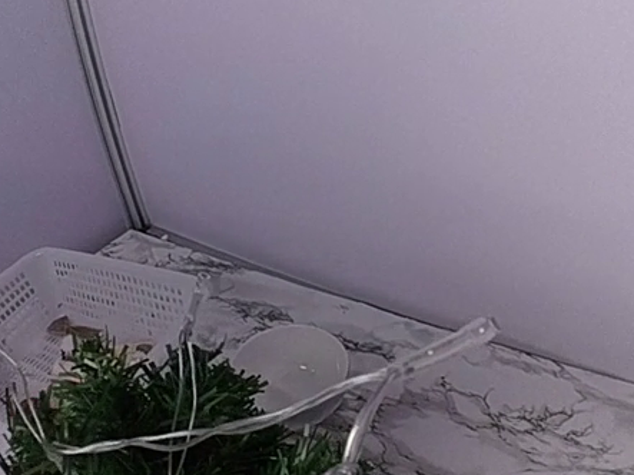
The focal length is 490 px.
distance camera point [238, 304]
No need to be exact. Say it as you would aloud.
Twenty-six inches
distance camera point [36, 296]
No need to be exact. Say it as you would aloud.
Twenty-six inches
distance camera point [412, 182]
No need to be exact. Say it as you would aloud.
Twenty inches
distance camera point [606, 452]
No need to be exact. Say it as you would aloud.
Fifteen inches
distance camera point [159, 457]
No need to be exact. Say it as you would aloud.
Seven inches
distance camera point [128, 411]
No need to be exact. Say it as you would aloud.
Seven inches
